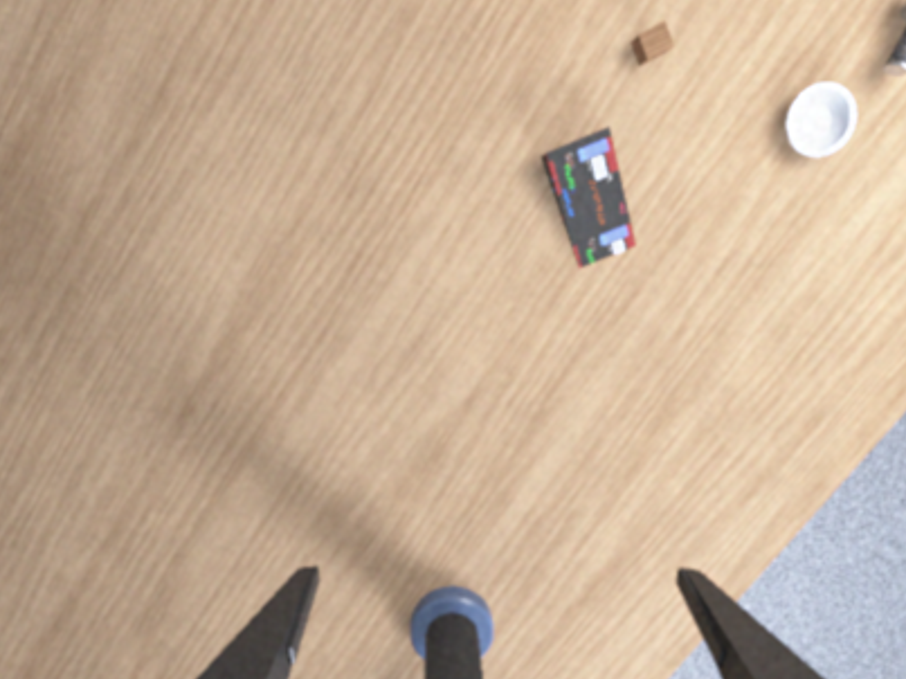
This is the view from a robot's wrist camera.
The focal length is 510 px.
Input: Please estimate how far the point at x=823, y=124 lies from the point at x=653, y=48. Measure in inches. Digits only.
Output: 6.9
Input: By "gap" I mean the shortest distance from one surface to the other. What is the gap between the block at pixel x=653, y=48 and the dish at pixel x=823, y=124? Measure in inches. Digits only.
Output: 4.6
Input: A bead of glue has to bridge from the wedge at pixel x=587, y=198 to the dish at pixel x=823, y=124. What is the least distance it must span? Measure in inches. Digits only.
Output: 5.8
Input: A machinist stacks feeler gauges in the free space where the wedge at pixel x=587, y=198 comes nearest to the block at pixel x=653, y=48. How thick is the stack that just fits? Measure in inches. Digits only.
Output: 2.4
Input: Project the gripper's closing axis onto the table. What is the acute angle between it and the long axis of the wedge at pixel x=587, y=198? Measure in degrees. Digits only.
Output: 69
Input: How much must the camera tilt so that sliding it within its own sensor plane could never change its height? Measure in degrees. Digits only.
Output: 11
